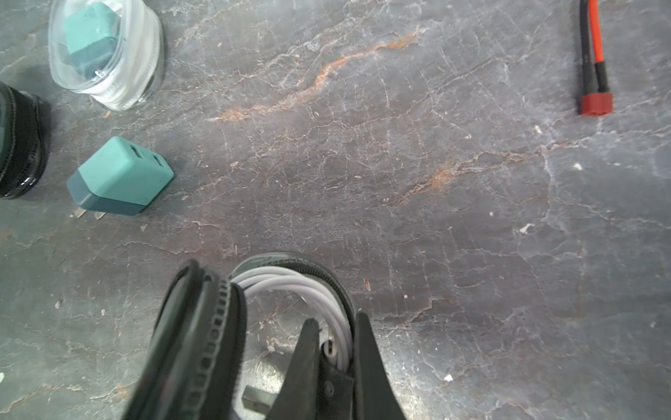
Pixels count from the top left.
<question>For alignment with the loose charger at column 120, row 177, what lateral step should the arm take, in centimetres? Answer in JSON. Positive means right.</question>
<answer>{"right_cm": -14.2}</answer>
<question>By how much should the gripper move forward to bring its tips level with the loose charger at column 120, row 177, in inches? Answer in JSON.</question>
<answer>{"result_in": 3.3}</answer>
